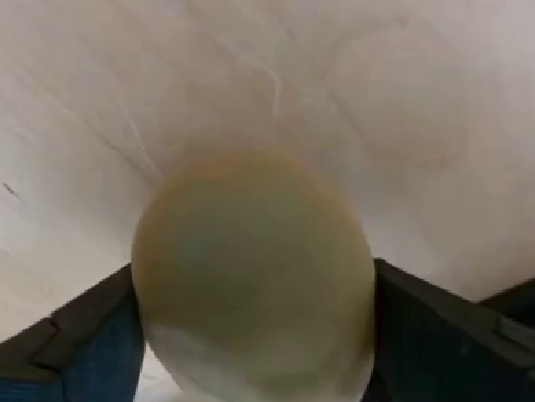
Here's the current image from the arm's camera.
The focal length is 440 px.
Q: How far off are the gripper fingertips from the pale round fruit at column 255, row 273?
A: Approx. 2.7 centimetres
